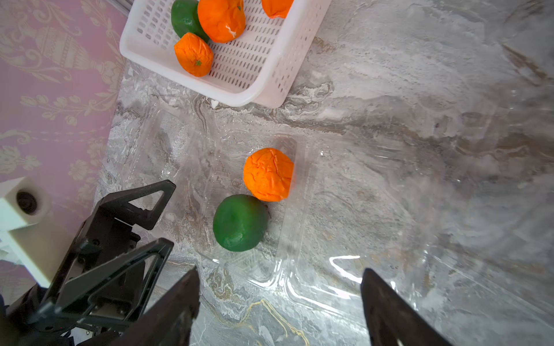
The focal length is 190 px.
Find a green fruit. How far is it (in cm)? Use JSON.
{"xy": [241, 218], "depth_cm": 23.7}
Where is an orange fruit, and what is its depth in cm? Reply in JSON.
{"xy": [193, 51], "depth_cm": 33.9}
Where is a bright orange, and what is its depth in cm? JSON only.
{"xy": [268, 167], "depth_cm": 23.3}
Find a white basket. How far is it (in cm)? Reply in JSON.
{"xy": [239, 55], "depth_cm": 35.7}
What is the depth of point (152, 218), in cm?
26.5
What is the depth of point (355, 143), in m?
0.25
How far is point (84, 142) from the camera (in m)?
0.54
